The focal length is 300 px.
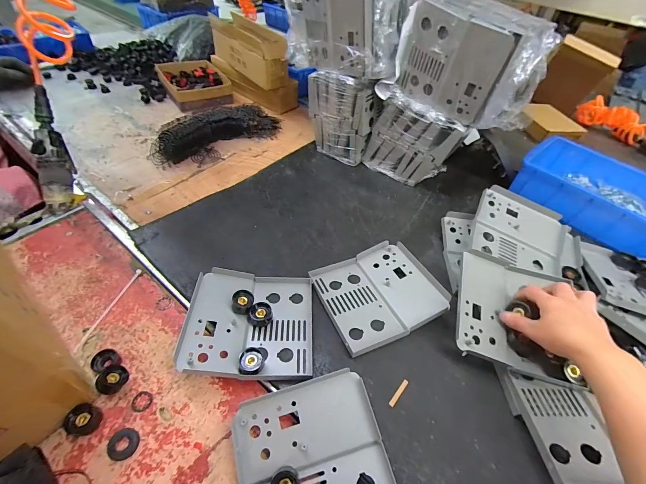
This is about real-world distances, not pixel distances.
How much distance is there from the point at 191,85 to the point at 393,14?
665 millimetres

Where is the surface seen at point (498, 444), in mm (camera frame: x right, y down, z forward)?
(206, 239, 357)

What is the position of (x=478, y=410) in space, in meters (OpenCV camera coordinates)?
(0.194, 0.211, 0.379)

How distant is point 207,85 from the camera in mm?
912

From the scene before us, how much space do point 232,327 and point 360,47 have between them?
0.541 m

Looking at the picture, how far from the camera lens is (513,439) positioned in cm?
36.3

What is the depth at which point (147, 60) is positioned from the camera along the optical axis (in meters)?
1.003

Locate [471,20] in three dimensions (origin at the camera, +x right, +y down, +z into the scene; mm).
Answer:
(229, -343, 469)

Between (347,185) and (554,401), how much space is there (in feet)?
1.686

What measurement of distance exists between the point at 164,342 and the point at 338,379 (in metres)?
0.253

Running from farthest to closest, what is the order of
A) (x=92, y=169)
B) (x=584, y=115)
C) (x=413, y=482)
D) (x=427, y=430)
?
(x=584, y=115) → (x=92, y=169) → (x=427, y=430) → (x=413, y=482)

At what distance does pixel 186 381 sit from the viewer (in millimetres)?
402

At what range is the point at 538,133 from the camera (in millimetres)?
896

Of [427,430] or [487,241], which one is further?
[487,241]

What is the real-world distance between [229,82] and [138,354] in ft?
2.704

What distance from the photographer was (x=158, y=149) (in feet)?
2.289

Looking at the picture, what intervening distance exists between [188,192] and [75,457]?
0.455m

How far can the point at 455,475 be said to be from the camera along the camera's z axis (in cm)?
33.5

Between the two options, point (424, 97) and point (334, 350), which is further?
point (424, 97)

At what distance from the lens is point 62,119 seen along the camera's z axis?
759mm

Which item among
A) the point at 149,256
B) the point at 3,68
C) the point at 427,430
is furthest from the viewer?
the point at 3,68

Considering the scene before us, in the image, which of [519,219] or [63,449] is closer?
[63,449]

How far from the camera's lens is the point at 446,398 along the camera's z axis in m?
0.386
